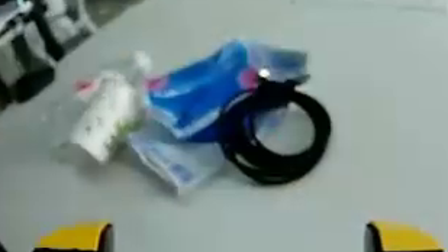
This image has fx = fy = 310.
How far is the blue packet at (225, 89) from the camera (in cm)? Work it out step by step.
Physical span ≈ 17.5 cm
Endpoints: (158, 122), (302, 52)
Apparent span = √((302 − 158)² + (122 − 52)²) = 160 px
Depth = focal length × physical span / apparent span = 310 × 17.5 / 160 = 33.9 cm
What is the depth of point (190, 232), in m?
0.227
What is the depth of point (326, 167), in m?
0.248
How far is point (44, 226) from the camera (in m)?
0.253
